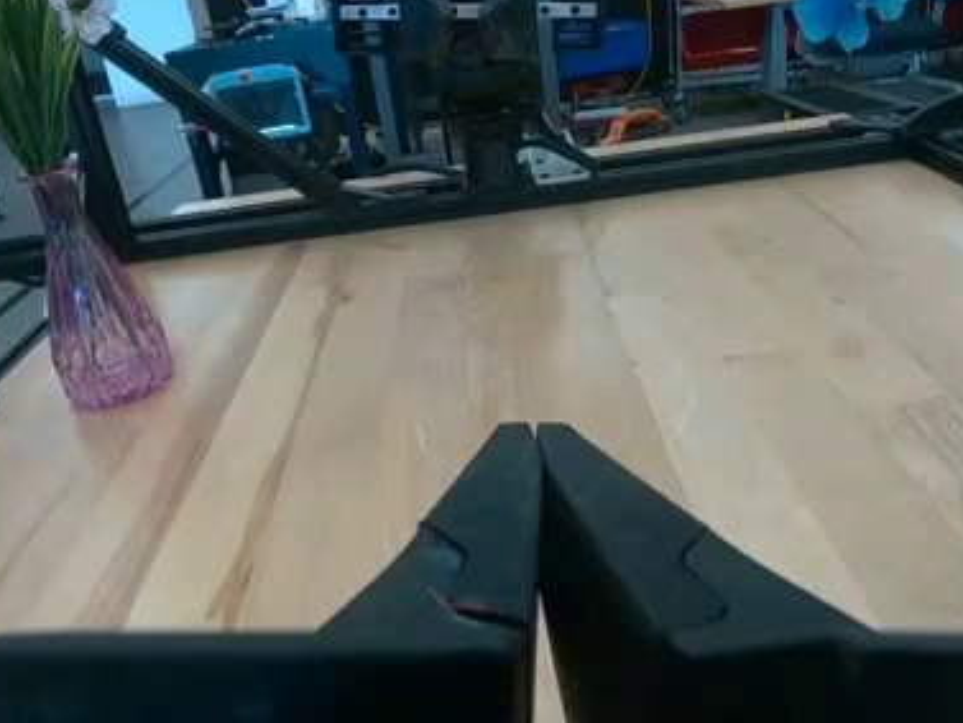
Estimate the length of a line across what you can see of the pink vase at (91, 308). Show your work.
True size ~ 14.0 cm
Endpoints: (36, 178), (130, 399)
Size in the image = sqrt((130 - 36)**2 + (399 - 178)**2) = 240 px
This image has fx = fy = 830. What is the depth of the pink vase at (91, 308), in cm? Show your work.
Distance from the camera = focal length * true size / size in the image = 830 * 14.0 / 240 = 48.4 cm
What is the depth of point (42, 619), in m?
0.346
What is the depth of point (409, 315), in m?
0.566
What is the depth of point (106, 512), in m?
0.409
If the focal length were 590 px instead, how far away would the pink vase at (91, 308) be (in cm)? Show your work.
Distance from the camera = focal length * true size / size in the image = 590 * 14.0 / 240 = 34.4 cm
